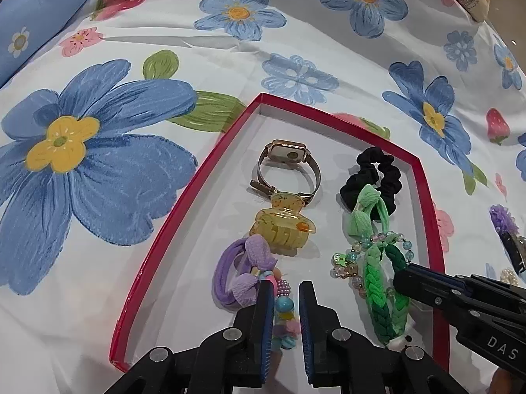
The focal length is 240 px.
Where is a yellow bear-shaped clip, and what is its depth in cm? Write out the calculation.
Pixel: (282, 226)
Edge pixels: (262, 209), (310, 233)
Size in pixels = sqrt((310 - 262)^2 + (233 - 209)^2) = 54 px
True size: about 3.6 cm
Distance from the camera = focal length * true size / size in pixels = 240 * 3.6 / 54 = 16.0 cm
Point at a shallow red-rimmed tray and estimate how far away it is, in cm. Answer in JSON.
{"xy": [169, 309], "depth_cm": 12.7}
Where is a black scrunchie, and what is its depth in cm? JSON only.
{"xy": [371, 156], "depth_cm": 23.6}
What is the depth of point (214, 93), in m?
0.232
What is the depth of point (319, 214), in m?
0.203
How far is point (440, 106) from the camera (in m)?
0.419
